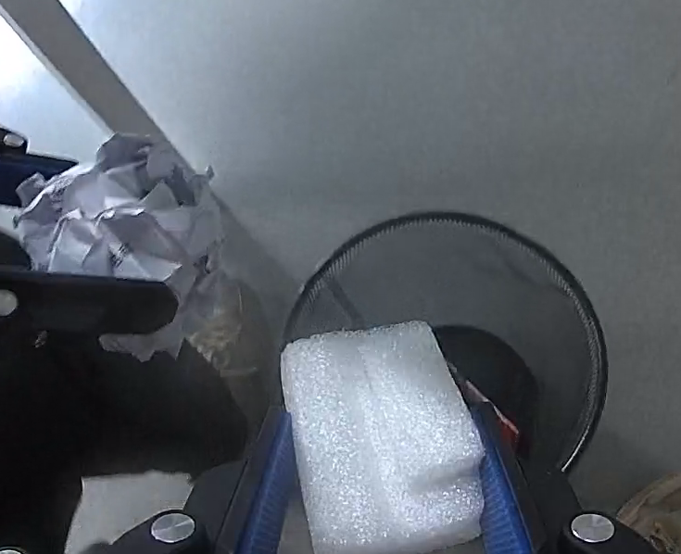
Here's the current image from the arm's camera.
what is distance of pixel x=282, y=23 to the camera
97.5 centimetres
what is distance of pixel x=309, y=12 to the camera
97.3 centimetres
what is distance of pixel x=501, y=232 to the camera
45.2 centimetres
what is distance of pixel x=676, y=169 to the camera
71.5 centimetres
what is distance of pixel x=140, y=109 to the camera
65.6 centimetres
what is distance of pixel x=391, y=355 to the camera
12.5 centimetres
